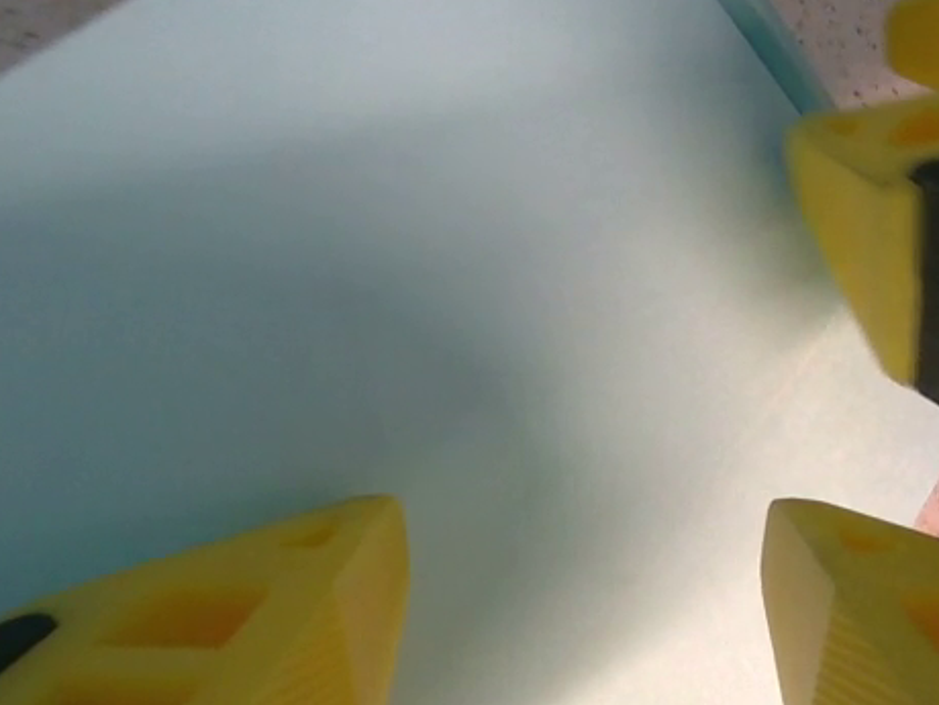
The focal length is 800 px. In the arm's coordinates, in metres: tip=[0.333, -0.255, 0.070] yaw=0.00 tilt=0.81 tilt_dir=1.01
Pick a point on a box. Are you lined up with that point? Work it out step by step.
Box: pixel (390, 205)
Spot straight below the gripper: (522, 518)
Gap right in the picture ≈ -0.021 m
Gap up in the picture ≈ 0.041 m
Picture right, in the arm's axes = (cos(yaw), sin(yaw)) = (cos(0.00), sin(0.00)) = (1.000, 0.000)
Picture up, in the arm's axes = (-sin(yaw), cos(yaw)) = (0.000, 1.000)
Move = gap right × picture right + gap up × picture up = -0.021 × (1.000, 0.000) + 0.041 × (0.000, 1.000) = (-0.021, 0.041) m
Goal = tip + move = (0.333, -0.255) + (-0.021, 0.041) = (0.312, -0.214) m
Distance to move = √((-0.021)² + 0.041²) = 0.046 m
Lined up (within 0.02 m)? 0.046 ≥ 0.02, so no
